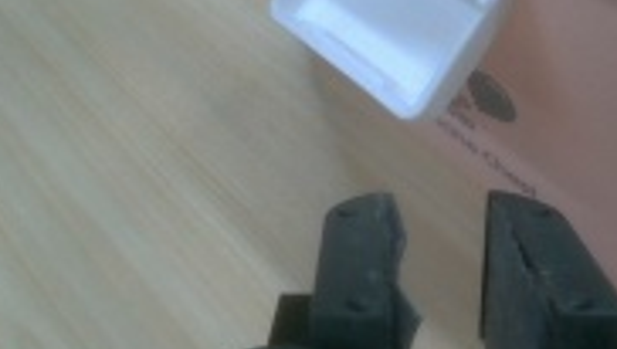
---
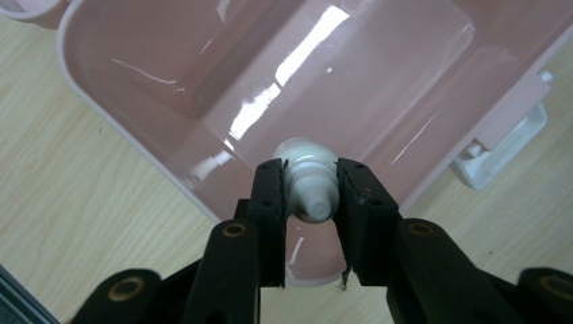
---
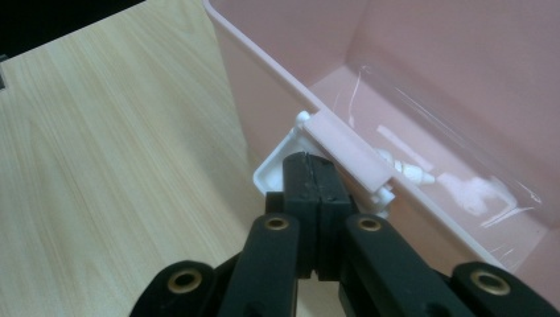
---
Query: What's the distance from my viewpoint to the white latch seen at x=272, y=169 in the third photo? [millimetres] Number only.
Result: 96
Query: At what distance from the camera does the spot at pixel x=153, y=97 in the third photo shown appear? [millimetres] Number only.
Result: 263
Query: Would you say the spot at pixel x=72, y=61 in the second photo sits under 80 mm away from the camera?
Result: No.
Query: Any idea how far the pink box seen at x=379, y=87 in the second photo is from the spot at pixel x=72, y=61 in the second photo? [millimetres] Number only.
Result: 202
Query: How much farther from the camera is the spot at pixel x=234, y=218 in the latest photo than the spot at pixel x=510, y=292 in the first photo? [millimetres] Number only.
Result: 127
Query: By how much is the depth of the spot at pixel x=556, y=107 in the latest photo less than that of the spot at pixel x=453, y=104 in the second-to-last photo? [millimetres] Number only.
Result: 54
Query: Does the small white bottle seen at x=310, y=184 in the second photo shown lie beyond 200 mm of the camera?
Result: No.
